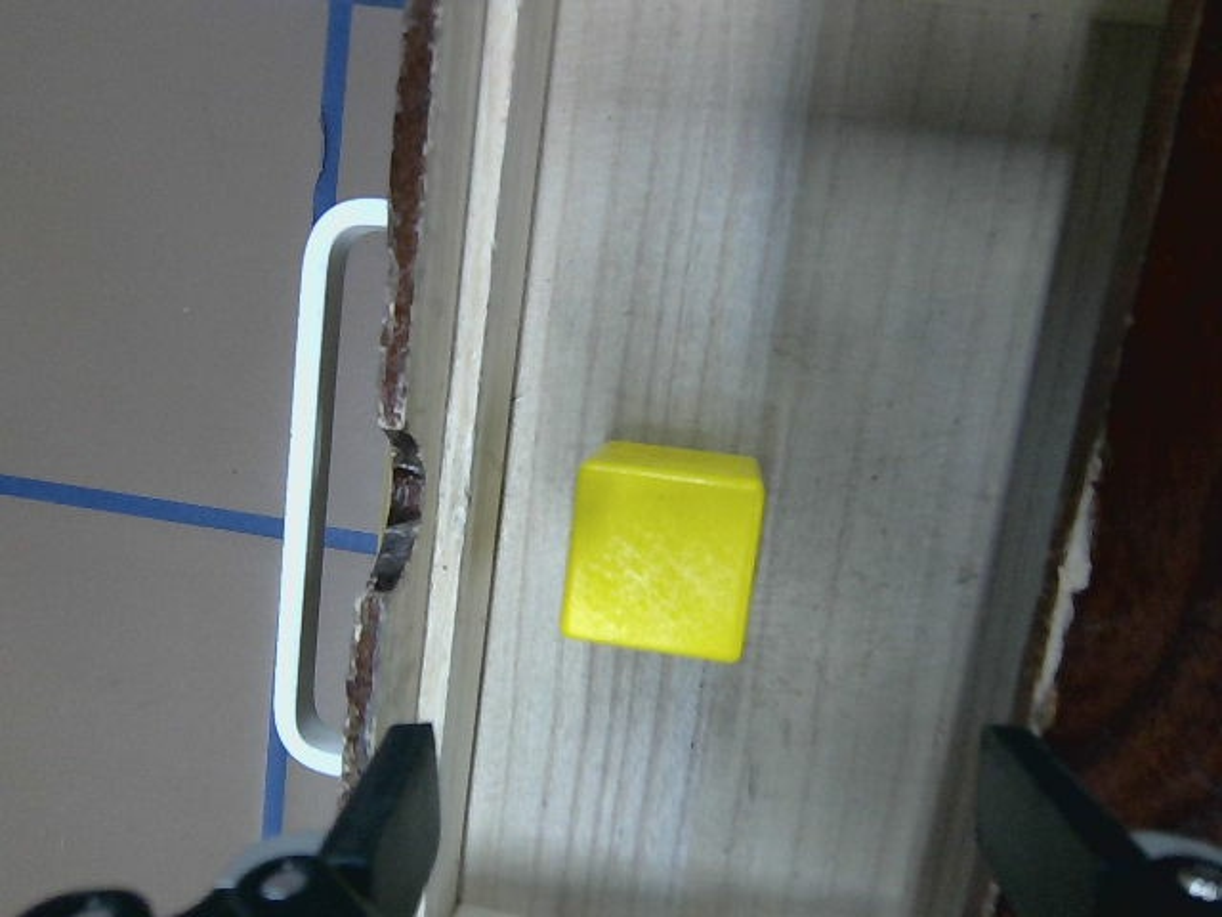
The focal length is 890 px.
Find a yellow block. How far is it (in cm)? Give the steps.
Pixel: (669, 520)
Edge pixels: (572, 539), (754, 561)
Size in the image = √((754 - 572)² + (561 - 539)²) = 183 px
True size ≈ 4.7 cm
Distance from the camera = focal length × true size / size in the image = 890 × 4.7 / 183 = 22.9 cm
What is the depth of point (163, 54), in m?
0.39
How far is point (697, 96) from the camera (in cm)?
25.8
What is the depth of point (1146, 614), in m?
0.19
